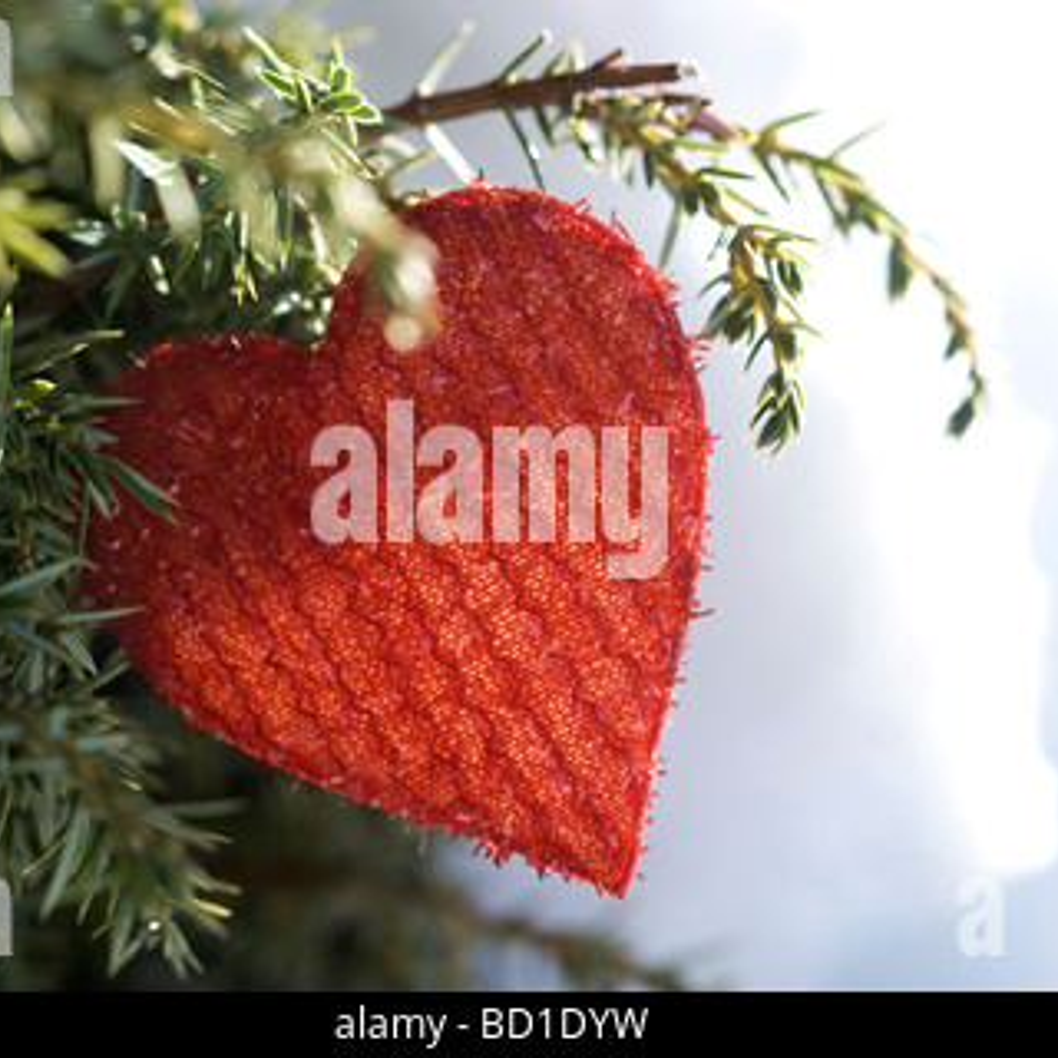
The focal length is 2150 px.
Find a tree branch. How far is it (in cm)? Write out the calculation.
Position in the image: (533, 90)
Edge pixels: (385, 114), (692, 67)
Span in the image = sqrt((692 - 385)^2 + (114 - 67)^2) = 311 px
True span: about 3.6 cm
Depth = focal length * true span / span in the image = 2150 * 3.6 / 311 = 24.9 cm
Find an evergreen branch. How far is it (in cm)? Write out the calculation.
Position in the image: (715, 196)
Edge pixels: (438, 71), (980, 395)
Span in the image = sqrt((980 - 438)^2 + (395 - 71)^2) = 631 px
True span: about 7.3 cm
Depth = focal length * true span / span in the image = 2150 * 7.3 / 631 = 24.9 cm
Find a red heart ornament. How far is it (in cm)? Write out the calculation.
Position in the image: (438, 537)
Edge pixels: (358, 795), (530, 193)
Span in the image = sqrt((530 - 358)^2 + (795 - 193)^2) = 626 px
True span: about 6.9 cm
Depth = focal length * true span / span in the image = 2150 * 6.9 / 626 = 23.7 cm
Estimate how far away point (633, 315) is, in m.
0.24
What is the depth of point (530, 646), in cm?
23.8
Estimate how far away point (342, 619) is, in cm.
23.8
